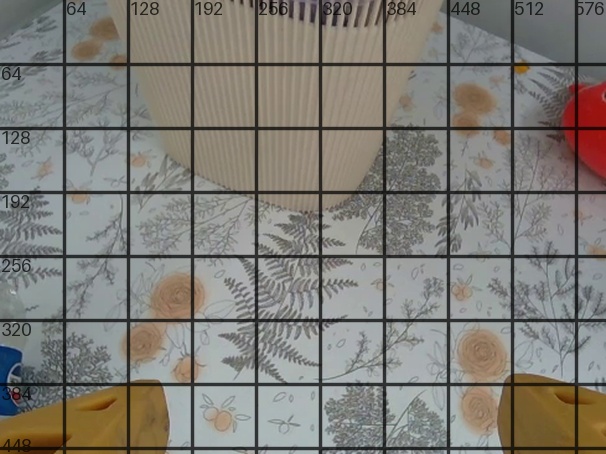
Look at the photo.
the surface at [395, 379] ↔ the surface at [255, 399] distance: 102 mm.
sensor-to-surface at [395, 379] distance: 357 mm.
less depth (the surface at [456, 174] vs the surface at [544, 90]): The surface at [456, 174].
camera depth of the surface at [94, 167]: 435 mm.
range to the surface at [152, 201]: 421 mm.
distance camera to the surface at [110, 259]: 391 mm.
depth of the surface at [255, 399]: 343 mm.
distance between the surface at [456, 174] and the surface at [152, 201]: 279 mm.
